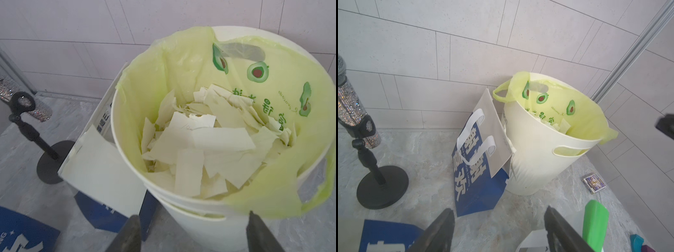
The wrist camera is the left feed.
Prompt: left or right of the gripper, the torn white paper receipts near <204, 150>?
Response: Right, judging by the image.

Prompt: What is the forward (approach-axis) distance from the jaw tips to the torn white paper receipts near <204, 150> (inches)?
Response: About 7.4 in, forward only.

